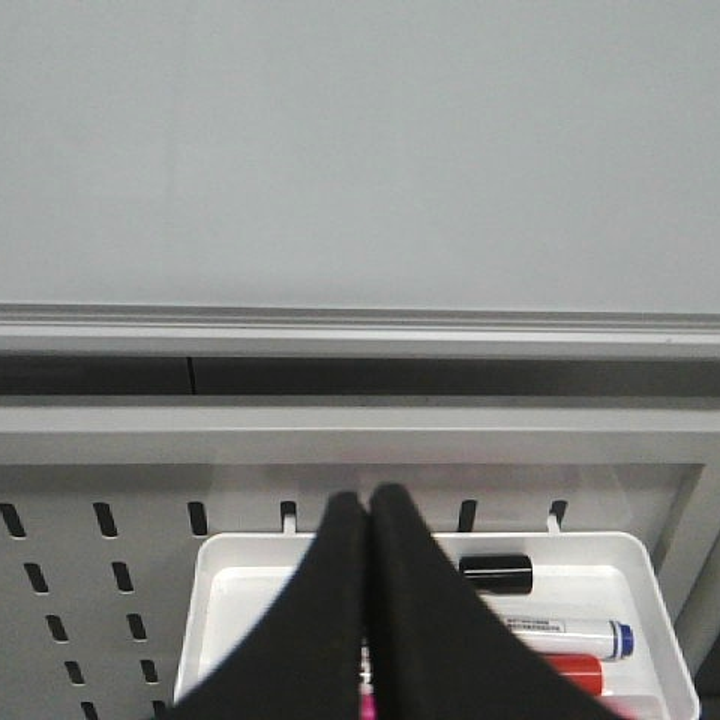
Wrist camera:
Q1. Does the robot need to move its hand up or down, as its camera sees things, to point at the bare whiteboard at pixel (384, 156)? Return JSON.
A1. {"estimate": "up"}

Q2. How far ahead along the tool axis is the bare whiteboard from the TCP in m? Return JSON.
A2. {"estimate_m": 0.128}

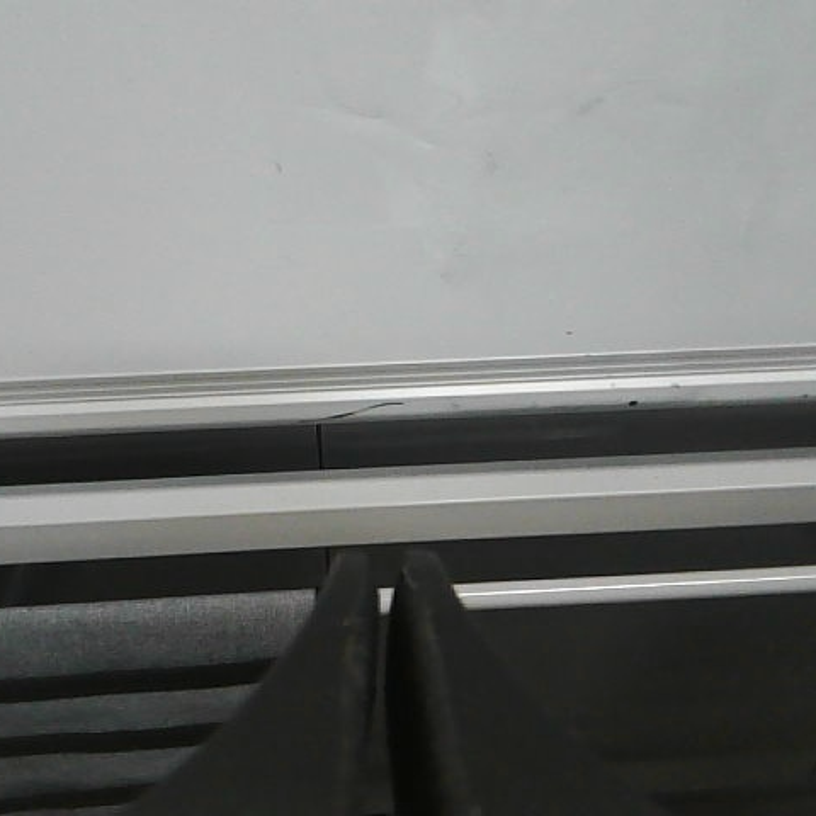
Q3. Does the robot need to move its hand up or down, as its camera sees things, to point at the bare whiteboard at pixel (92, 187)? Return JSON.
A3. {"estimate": "up"}

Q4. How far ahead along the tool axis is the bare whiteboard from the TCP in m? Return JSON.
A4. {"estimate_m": 0.124}

